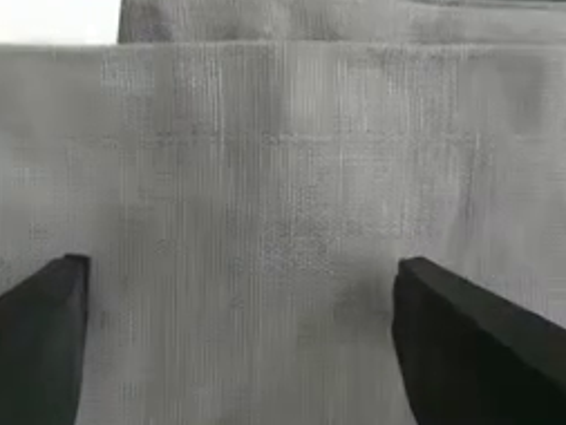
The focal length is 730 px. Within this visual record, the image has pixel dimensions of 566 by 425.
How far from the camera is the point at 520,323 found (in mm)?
87

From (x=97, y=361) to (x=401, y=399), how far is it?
0.048 meters

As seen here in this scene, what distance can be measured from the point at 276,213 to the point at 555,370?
5.1cm

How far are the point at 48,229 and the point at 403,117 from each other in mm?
59

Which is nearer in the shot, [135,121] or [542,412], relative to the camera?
[542,412]

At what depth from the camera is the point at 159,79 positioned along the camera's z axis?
0.372 feet

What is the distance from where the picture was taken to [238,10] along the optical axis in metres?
0.115

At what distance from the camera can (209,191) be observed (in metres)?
0.115

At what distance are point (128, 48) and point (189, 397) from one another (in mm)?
55

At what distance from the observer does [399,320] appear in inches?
4.25

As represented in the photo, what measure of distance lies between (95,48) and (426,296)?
0.201ft

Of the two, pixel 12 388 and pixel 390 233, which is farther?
pixel 390 233

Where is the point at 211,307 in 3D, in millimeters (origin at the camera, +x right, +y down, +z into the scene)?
(-11, 15, 114)

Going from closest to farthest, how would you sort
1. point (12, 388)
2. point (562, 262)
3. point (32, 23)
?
point (12, 388)
point (32, 23)
point (562, 262)

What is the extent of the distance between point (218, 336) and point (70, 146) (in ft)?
0.124

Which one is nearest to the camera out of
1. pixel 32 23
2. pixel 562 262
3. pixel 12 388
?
pixel 12 388

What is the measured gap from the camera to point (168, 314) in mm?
113

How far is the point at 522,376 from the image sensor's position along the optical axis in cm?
7.7

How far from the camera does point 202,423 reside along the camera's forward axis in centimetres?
11.3

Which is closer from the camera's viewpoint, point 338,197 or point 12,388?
point 12,388

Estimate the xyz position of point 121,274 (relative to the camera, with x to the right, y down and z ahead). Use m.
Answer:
(-0.025, 0.010, 0.112)

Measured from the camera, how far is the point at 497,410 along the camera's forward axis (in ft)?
0.271

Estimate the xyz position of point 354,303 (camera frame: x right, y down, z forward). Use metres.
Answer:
(0.011, 0.014, 0.118)
